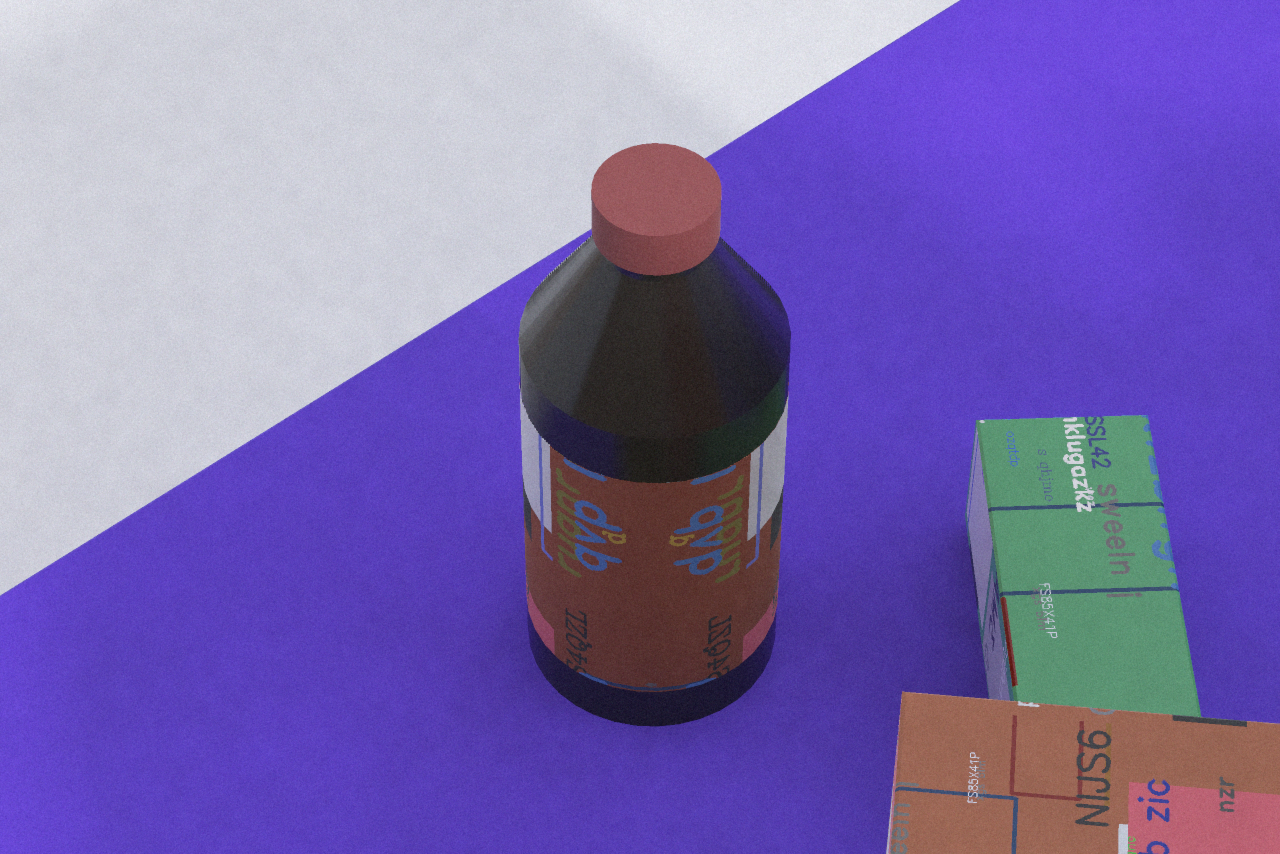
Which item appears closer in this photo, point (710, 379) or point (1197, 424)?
point (710, 379)

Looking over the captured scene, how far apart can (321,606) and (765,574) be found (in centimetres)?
12.6

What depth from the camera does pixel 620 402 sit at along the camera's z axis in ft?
2.765

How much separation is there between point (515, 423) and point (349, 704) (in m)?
0.105

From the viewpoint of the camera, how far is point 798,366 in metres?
1.013

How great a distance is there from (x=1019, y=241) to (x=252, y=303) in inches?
39.62

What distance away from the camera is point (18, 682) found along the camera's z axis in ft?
3.082

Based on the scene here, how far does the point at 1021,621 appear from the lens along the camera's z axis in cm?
89.9

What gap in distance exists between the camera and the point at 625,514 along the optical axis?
0.867 meters

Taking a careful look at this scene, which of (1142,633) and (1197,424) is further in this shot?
(1197,424)

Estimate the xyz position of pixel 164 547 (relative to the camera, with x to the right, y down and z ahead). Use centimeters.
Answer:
(-12.8, 3.2, 96.9)

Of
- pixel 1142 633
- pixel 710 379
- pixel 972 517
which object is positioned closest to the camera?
pixel 710 379

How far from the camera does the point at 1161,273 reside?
1.037 m

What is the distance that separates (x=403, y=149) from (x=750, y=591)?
1.199 metres

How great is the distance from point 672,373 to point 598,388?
0.018 meters

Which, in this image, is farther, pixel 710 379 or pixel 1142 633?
pixel 1142 633

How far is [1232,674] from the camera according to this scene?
3.092ft

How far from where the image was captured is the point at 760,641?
0.929 m

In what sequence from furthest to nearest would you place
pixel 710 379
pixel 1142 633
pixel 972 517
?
pixel 972 517
pixel 1142 633
pixel 710 379

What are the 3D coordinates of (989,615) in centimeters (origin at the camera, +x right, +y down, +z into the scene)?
(9.0, 4.8, 92.7)

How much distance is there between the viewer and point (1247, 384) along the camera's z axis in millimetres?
1009

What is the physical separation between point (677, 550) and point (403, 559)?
11.6cm

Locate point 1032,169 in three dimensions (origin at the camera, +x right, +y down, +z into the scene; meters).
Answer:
(0.116, -0.076, 1.064)
